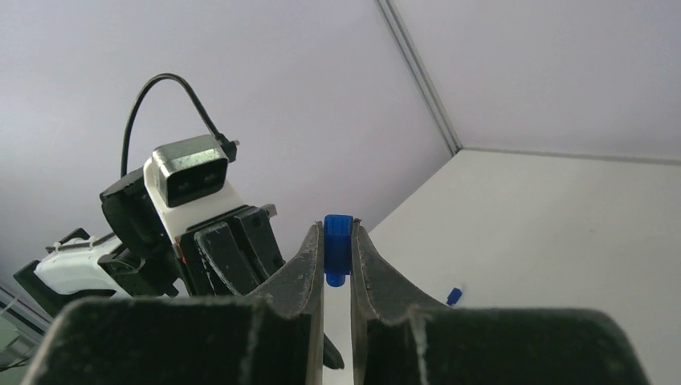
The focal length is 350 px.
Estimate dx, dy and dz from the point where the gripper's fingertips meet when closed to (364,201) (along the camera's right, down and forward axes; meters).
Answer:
(0.060, 0.008, 0.801)

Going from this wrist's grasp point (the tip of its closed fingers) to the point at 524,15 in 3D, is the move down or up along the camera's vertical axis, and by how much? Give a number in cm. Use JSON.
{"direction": "up", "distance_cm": 34.3}

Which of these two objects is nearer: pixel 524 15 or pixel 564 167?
pixel 524 15

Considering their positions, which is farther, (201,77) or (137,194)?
(201,77)

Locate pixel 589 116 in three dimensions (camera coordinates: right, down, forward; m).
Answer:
(0.468, -0.145, 0.654)

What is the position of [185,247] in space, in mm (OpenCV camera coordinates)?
(-105, 36, 229)

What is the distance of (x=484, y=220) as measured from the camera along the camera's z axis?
27.62 inches

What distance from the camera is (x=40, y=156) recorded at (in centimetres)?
63.7

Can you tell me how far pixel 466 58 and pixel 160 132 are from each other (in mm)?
694

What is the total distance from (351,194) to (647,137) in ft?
2.023

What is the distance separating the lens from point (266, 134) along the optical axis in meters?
0.809

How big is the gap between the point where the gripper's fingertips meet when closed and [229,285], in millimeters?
116

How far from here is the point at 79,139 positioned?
2.160 ft

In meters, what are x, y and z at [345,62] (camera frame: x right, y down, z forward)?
(0.005, -0.326, 0.862)

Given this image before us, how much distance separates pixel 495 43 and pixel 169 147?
0.711 meters

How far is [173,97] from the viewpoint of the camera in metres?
0.713

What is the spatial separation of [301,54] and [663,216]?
0.741m

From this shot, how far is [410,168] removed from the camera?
3.273ft

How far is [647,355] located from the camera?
0.382 m

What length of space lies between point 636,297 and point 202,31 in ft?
2.826

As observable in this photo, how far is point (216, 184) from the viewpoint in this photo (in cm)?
24.7

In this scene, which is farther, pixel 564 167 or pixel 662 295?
pixel 564 167

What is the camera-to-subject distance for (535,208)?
65.2 cm

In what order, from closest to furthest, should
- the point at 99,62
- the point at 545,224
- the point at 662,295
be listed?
the point at 662,295 < the point at 545,224 < the point at 99,62

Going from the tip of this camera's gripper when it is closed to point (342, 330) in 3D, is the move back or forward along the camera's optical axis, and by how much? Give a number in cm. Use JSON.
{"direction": "back", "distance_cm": 6.5}

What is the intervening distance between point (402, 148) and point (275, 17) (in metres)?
0.465

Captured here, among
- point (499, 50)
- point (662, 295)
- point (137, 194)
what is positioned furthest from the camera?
point (499, 50)
